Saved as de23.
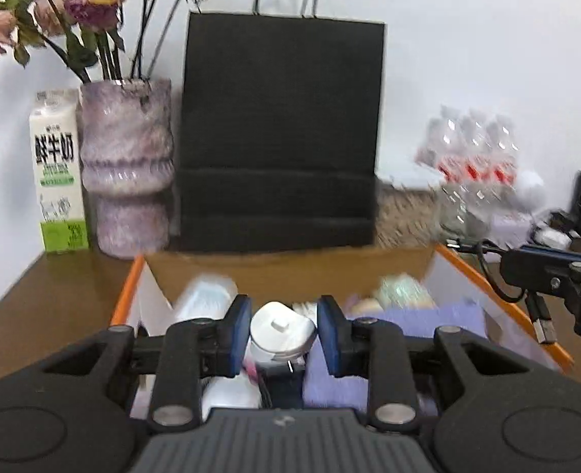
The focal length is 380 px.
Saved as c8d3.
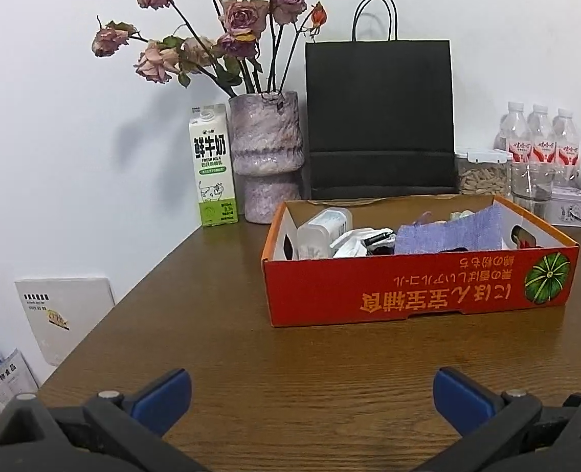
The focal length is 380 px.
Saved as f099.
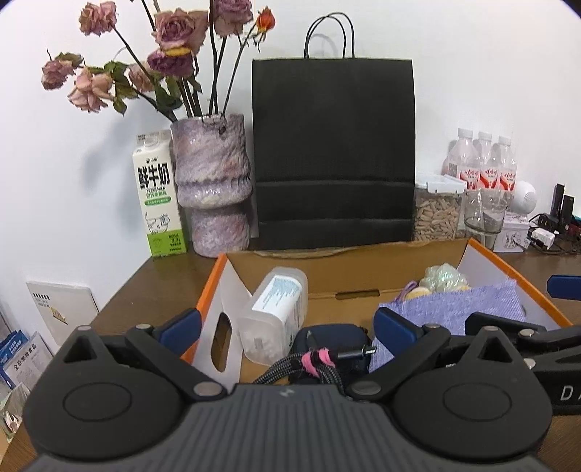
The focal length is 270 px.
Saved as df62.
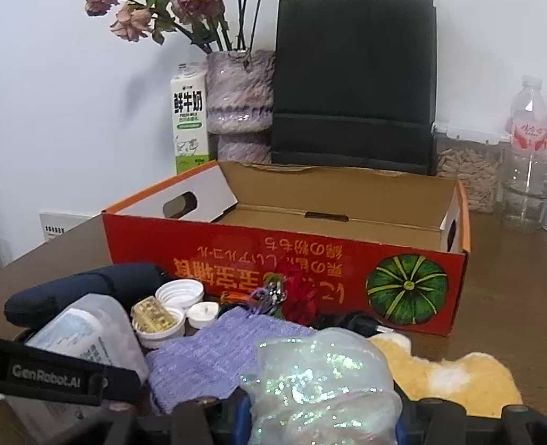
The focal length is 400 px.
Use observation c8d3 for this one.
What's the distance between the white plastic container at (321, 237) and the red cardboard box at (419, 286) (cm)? About 14.7 centimetres.
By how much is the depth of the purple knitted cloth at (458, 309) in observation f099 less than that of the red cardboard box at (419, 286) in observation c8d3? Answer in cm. 13.9 centimetres.
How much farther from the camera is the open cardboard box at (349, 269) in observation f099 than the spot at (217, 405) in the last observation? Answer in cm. 22.7 centimetres.
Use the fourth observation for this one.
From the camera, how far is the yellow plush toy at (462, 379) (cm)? About 15.2 centimetres.
